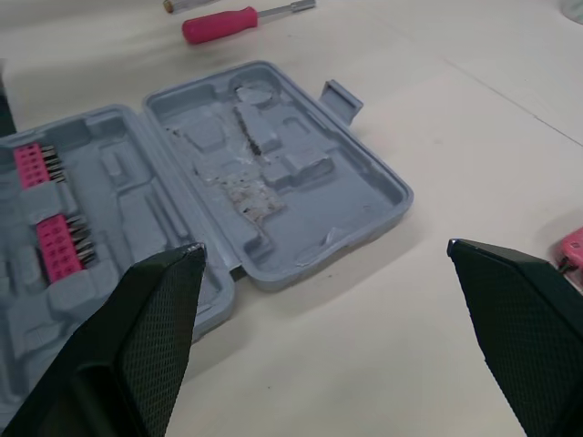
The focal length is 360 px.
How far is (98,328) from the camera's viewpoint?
0.201ft

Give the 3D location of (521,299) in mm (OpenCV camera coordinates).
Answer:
(45, 15, 70)

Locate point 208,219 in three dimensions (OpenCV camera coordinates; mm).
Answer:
(-53, -1, 224)

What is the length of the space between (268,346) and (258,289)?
34mm

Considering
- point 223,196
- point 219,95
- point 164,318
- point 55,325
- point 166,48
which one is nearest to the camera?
point 164,318

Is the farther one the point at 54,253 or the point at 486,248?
the point at 54,253

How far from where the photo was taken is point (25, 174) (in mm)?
238

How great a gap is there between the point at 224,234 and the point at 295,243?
48mm

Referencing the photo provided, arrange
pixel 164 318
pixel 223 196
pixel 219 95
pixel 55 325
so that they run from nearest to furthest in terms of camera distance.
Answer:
pixel 164 318 < pixel 55 325 < pixel 223 196 < pixel 219 95

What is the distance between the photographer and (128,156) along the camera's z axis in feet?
0.893

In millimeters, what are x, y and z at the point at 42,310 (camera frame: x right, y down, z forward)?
(-137, 49, 194)

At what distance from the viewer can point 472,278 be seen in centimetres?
9.1

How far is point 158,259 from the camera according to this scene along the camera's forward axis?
0.082 metres

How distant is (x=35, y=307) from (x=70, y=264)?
28 mm

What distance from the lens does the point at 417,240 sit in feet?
0.806

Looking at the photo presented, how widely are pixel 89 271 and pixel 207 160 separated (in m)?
0.115

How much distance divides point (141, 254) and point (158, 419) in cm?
15.9

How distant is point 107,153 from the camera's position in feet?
0.891

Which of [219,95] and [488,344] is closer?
[488,344]

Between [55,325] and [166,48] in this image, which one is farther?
[166,48]

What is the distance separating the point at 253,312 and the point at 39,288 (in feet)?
0.393

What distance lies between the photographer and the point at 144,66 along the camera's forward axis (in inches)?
14.42

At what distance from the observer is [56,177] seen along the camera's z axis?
0.242m
